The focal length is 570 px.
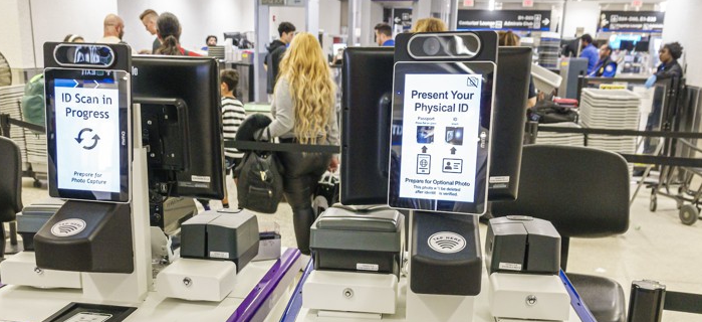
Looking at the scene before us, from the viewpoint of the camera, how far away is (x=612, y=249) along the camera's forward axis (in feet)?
14.5

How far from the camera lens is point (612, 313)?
6.90 ft

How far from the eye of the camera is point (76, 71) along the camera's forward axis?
124cm

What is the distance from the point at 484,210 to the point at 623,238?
13.1 ft

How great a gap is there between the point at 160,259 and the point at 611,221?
5.53 ft

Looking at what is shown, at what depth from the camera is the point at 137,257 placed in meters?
1.36

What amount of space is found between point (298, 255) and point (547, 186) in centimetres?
108

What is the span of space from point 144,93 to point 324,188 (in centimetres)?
206

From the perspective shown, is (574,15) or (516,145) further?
(574,15)

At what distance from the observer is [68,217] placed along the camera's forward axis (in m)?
1.27

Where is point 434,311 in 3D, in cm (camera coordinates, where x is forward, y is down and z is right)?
(128, 33, 19)

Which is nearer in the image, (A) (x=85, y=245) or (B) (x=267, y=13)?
(A) (x=85, y=245)

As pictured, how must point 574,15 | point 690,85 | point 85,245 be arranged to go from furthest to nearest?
point 574,15 → point 690,85 → point 85,245

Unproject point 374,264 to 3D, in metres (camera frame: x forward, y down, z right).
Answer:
(1.34, 0.24, 0.05)

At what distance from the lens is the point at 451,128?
47.3 inches

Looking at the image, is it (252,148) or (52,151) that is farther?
(252,148)

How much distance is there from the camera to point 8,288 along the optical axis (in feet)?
4.76

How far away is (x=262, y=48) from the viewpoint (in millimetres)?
9706

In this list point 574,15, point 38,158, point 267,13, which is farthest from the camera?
point 574,15

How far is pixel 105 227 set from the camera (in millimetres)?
1259

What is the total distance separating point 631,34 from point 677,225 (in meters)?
11.9

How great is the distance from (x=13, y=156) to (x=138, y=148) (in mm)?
1470

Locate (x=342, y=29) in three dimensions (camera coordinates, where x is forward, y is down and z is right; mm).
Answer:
(22888, -5255, -330)
